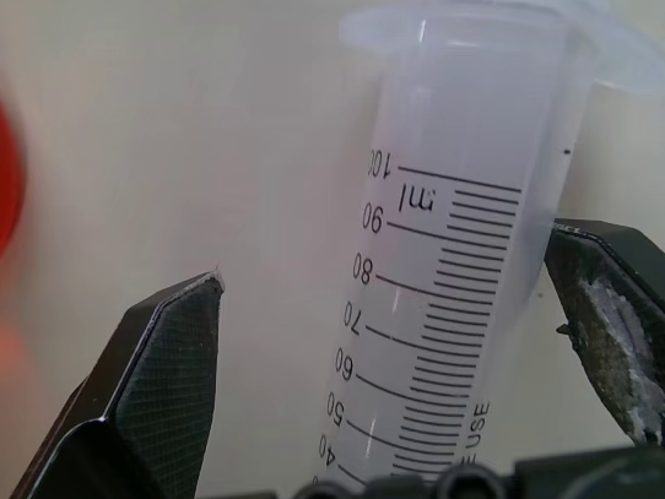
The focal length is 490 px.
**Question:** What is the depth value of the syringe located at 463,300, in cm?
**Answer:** about 8.4 centimeters

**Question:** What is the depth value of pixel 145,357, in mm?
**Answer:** about 70 millimeters

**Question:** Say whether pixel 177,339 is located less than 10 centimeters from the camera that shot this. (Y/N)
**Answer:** Y

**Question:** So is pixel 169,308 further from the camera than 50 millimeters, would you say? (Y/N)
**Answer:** Y

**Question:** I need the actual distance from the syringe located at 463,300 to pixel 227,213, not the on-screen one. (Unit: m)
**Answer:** about 0.075 meters

